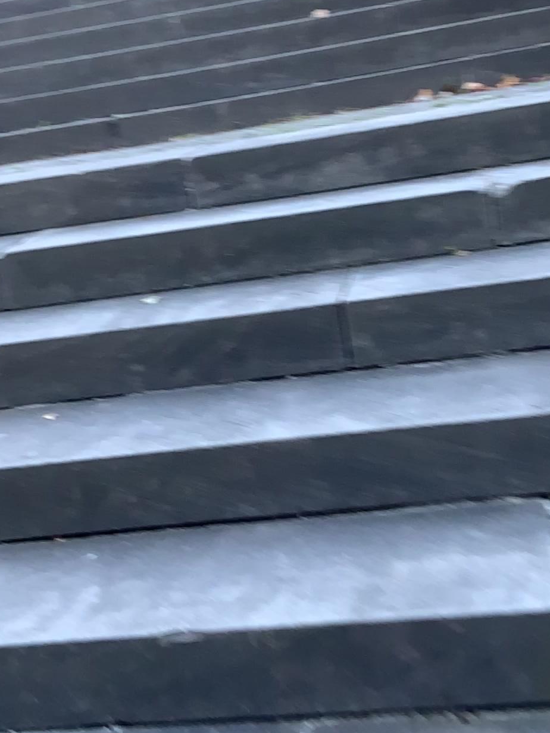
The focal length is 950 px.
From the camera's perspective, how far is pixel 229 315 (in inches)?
76.5

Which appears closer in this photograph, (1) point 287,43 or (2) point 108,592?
(2) point 108,592

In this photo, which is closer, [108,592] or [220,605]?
[220,605]

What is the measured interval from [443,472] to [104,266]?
107cm

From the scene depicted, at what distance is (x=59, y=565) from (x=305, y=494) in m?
0.43

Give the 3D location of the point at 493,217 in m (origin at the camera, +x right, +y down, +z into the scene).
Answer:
(0.48, -0.33, 2.07)

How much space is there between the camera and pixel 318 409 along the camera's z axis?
1.74 m

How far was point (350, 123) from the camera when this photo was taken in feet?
8.39

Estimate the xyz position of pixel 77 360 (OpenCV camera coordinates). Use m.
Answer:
(-0.41, -0.01, 2.01)

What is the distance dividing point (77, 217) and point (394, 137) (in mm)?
871

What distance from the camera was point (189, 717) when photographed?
4.63 ft

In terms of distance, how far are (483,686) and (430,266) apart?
970mm

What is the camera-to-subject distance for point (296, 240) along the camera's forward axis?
2.18 meters

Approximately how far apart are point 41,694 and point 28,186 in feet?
5.31

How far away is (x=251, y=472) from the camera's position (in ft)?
5.37

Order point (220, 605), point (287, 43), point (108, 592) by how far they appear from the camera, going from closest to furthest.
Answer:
point (220, 605) → point (108, 592) → point (287, 43)

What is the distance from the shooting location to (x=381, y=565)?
147 cm

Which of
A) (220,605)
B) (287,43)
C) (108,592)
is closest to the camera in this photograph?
(220,605)

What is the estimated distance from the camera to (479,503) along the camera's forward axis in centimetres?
159

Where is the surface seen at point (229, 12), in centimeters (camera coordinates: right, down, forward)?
(-24, -184, 485)

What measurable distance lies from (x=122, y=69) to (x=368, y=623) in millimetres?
3851

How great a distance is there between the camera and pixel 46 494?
5.69 feet
